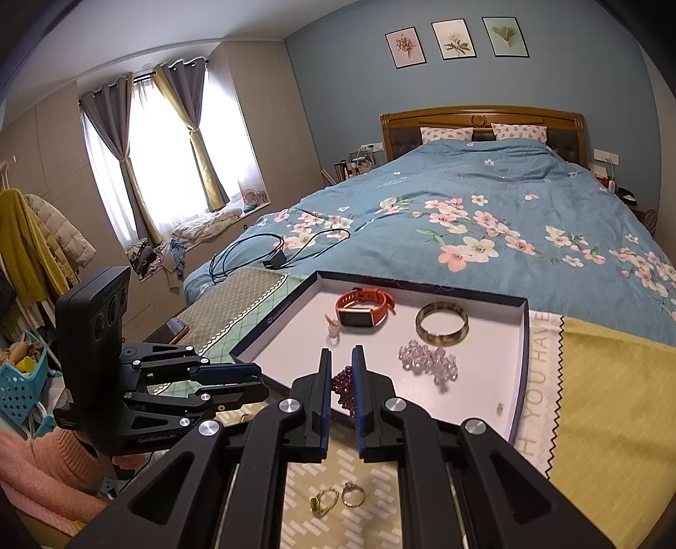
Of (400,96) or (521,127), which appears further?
(400,96)

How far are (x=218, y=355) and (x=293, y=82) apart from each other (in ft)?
10.301

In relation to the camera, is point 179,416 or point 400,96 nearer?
point 179,416

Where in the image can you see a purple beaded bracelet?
(343,386)

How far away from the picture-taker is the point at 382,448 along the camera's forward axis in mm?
61

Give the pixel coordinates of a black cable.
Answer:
[269, 254]

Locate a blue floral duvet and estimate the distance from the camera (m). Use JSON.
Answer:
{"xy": [486, 219], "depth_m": 0.658}

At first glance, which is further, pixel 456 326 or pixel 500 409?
pixel 456 326

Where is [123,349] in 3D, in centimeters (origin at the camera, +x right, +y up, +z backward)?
(-20.2, -5.3, -17.5)

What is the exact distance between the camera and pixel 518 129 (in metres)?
1.243

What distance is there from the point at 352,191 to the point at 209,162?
179.9 cm

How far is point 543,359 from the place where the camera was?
0.203 metres

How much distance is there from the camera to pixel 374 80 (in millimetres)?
1836

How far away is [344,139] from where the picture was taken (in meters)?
2.446

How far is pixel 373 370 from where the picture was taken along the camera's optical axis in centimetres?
26.1

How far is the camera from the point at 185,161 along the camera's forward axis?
200.2 centimetres

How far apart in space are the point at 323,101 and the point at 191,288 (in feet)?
8.143

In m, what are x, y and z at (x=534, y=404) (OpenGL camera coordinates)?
(0.177, -0.102, -0.171)

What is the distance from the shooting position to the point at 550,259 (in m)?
0.447

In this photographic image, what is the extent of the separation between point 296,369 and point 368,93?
8.650 ft

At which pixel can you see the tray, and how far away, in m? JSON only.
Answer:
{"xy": [521, 368], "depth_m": 0.188}
